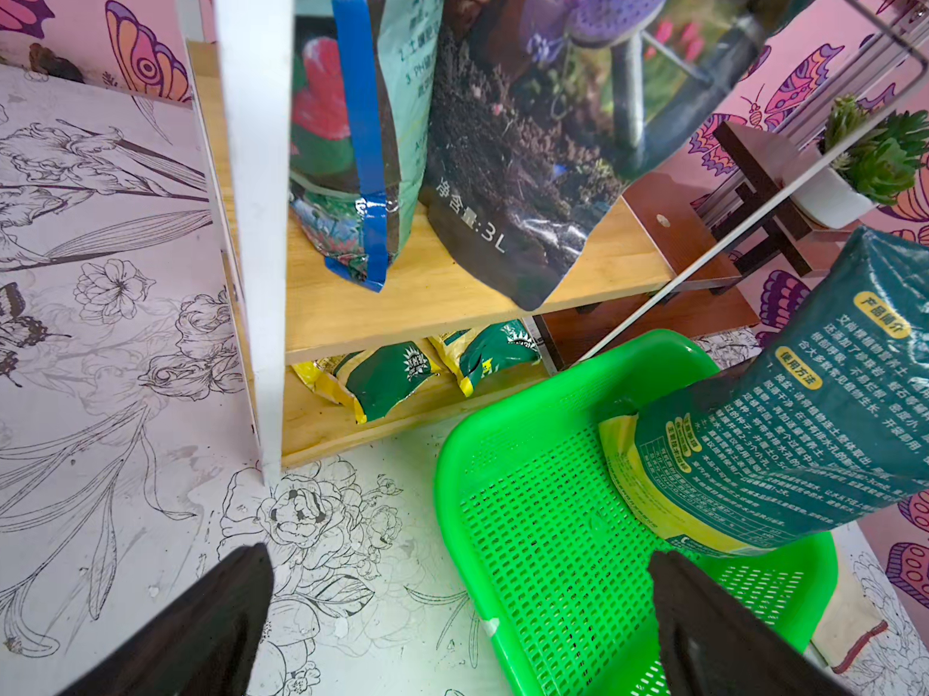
(1) How far must the jaws travel forward to reach the level of the blue-edged fertilizer bag at (x=365, y=36)? (Unit: cm)
Solution: Approx. 7.2cm.
(2) With respect to the gripper, is the blue-edged fertilizer bag at (x=365, y=36) located on the left or on the right?
Solution: Left.
(3) Would lining up on the green basket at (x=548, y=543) mean heading right?
Solution: Yes.
(4) Depth reading at the large dark green fertilizer bag at (x=894, y=399)? (Unit: cm)
Solution: Approx. 23.2cm.
